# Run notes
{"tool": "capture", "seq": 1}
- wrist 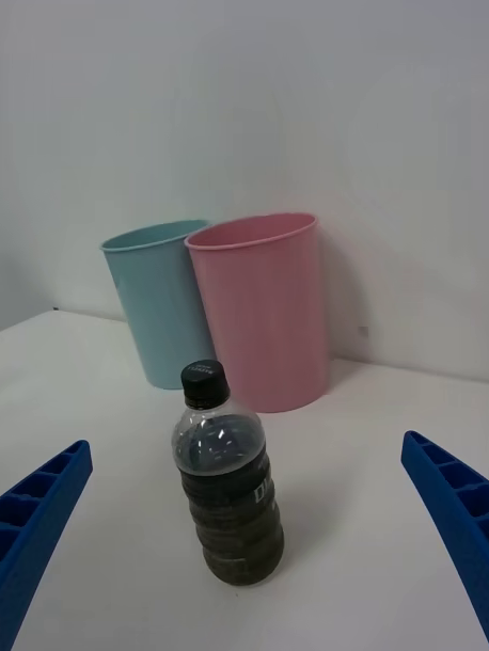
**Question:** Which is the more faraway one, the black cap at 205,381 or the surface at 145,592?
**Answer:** The surface at 145,592.

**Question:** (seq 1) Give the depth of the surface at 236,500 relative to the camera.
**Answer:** 293 mm.

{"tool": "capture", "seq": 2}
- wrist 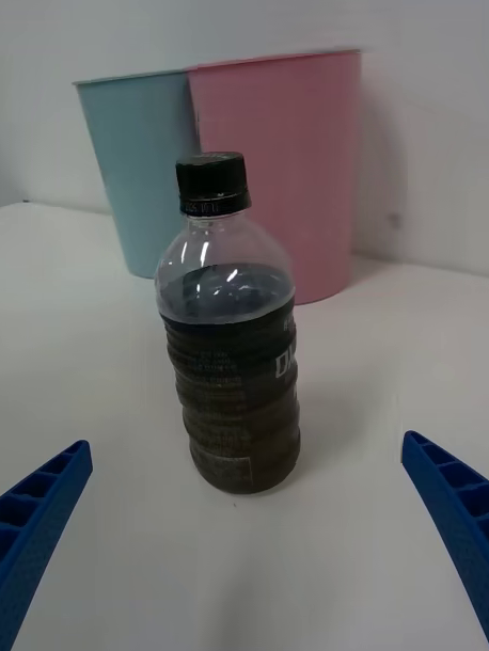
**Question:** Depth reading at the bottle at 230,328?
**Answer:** 184 mm.

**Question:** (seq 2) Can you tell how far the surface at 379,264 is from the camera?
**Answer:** 505 mm.

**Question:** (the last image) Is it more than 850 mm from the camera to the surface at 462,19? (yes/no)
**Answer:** No.

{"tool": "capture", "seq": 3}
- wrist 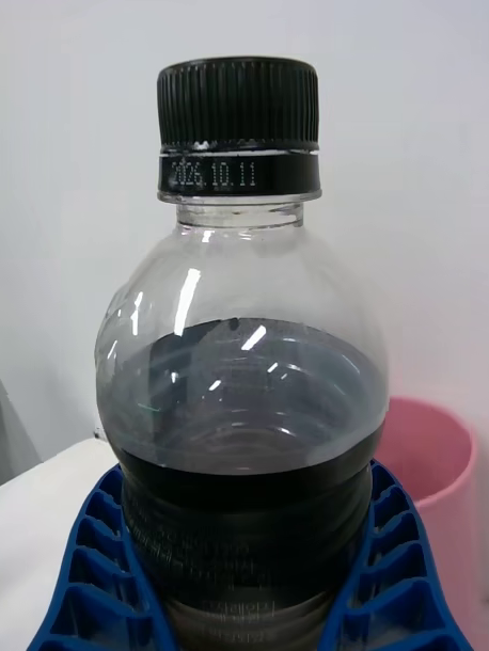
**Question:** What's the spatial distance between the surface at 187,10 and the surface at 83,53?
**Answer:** 201 mm.

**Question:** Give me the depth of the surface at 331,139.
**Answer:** 360 mm.

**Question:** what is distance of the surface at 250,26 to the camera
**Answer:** 374 mm.

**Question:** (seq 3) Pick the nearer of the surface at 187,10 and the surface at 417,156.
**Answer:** The surface at 417,156.

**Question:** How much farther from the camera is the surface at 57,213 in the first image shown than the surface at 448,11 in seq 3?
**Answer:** 645 mm.

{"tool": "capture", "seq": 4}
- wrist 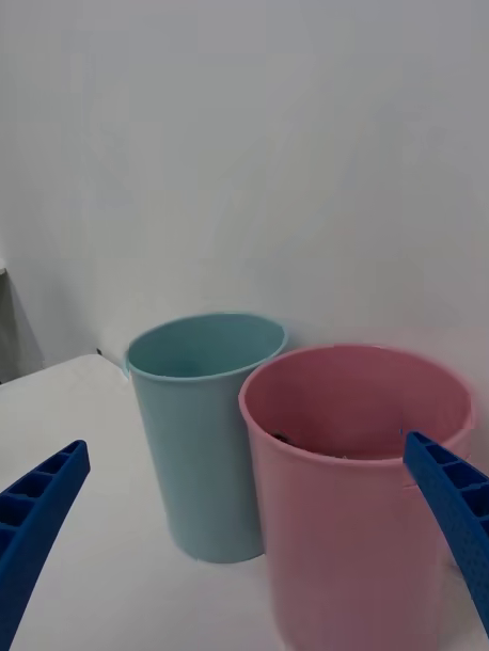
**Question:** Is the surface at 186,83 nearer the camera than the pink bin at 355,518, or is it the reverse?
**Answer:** The pink bin at 355,518.

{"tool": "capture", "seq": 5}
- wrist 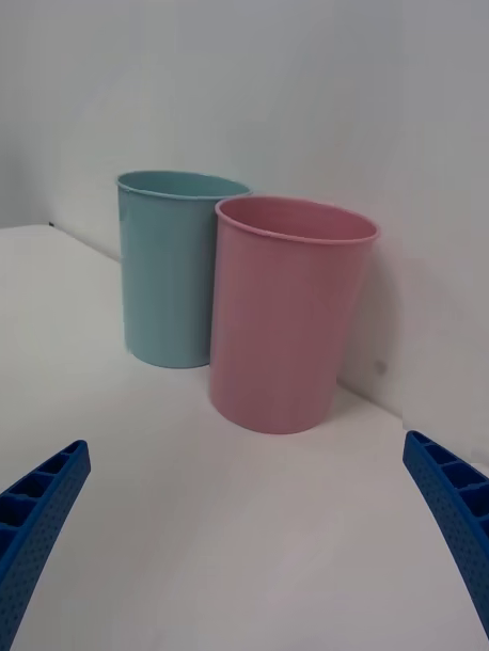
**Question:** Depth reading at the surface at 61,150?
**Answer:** 876 mm.

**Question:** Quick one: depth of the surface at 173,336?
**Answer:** 531 mm.

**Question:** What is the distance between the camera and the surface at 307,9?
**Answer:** 445 mm.

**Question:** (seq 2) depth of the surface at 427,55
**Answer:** 393 mm.

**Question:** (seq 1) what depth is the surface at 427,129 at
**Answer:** 443 mm.

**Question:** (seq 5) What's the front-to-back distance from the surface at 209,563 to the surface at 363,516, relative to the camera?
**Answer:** 54 mm.

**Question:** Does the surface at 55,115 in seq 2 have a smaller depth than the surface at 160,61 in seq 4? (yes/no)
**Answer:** No.

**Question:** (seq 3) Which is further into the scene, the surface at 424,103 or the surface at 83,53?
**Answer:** The surface at 83,53.

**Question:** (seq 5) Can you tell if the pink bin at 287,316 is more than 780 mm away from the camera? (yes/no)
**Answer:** No.

